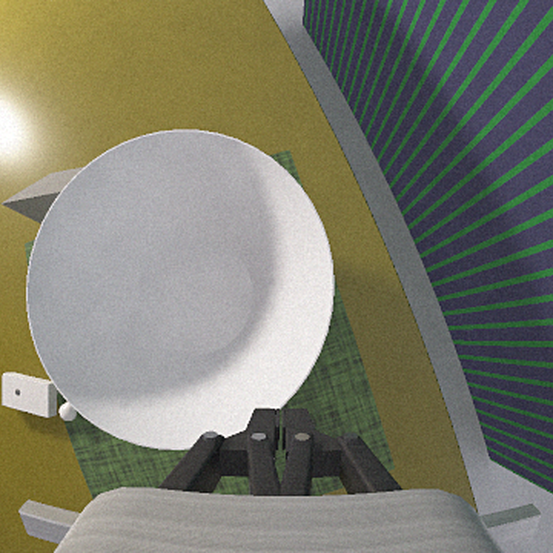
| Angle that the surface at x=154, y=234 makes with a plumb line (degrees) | 39 |
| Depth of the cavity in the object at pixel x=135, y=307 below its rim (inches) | 4 |
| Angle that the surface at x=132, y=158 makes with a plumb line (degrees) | 21 |
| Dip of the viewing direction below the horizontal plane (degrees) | 82 |
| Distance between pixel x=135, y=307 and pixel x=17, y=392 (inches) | 7 |
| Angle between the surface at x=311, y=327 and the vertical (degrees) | 24 |
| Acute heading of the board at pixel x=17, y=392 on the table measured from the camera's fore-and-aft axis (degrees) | 83 |
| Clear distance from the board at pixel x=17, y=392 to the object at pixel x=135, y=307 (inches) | 4 |
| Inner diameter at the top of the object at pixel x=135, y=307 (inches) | 10 |
